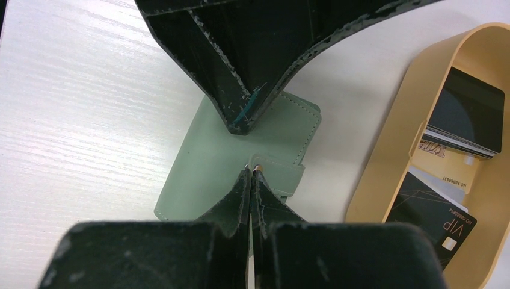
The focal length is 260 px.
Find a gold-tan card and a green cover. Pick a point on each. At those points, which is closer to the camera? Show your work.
Gold-tan card: pixel (447, 162), depth ≈ 20.6 cm
Green cover: pixel (216, 153), depth ≈ 15.8 cm
Compare the depths: 15.8 < 20.6
Closer to the camera: green cover
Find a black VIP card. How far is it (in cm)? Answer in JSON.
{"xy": [422, 209], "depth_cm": 18.6}
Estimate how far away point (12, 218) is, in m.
0.153
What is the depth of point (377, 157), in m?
0.187
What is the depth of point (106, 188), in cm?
16.2
